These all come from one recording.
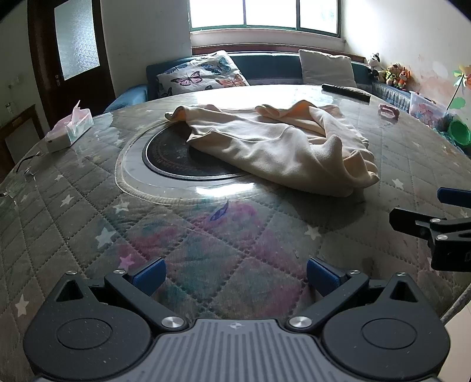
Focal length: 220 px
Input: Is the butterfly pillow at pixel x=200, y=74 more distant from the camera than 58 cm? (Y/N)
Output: Y
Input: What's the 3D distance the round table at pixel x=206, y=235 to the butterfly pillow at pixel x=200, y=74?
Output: 166.6 cm
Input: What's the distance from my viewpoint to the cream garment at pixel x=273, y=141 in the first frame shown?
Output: 26.6 cm
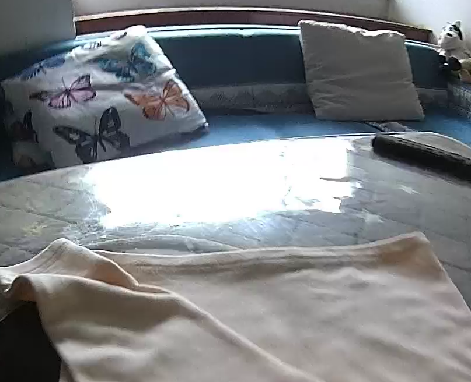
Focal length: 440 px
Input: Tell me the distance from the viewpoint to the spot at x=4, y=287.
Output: 28.3 cm
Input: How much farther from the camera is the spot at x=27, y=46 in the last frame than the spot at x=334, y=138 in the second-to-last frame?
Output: 156.5 cm
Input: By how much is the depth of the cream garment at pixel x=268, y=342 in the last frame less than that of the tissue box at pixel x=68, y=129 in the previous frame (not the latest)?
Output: 10.3 cm
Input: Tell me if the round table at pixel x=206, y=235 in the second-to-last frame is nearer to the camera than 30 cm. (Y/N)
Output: Y
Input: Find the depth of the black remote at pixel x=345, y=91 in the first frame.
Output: 56.5 cm
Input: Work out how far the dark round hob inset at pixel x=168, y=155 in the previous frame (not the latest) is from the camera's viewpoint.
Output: 29.3 cm
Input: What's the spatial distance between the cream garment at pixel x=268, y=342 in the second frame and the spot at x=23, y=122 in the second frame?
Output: 148.2 cm
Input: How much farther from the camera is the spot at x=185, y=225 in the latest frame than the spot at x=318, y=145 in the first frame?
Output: 18.2 cm
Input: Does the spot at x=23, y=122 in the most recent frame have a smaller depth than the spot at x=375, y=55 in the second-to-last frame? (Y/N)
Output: Y
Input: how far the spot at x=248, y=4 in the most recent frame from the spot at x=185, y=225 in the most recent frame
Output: 255.7 cm
